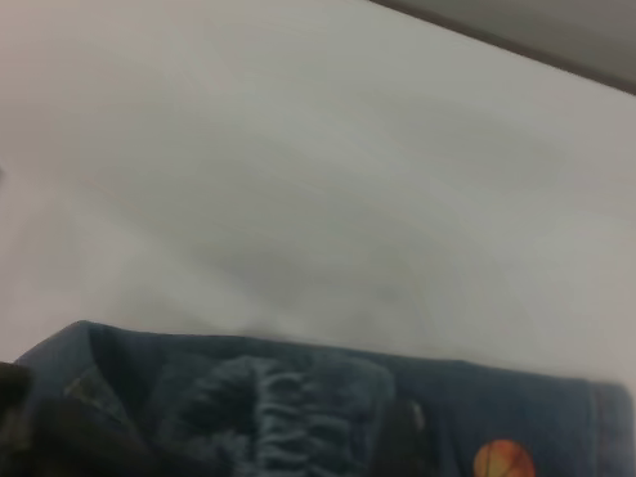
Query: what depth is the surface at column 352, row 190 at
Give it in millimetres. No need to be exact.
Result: About 453 millimetres.
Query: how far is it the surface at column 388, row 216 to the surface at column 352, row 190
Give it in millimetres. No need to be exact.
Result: About 27 millimetres.
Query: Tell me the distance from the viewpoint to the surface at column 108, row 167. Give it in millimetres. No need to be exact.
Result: About 500 millimetres.
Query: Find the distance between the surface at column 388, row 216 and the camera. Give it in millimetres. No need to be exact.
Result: About 441 millimetres.
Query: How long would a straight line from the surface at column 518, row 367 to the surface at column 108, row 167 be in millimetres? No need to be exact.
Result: About 279 millimetres.
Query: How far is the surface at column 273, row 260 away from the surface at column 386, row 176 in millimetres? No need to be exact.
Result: About 81 millimetres.
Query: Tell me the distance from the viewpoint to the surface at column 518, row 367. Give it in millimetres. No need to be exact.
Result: About 390 millimetres.
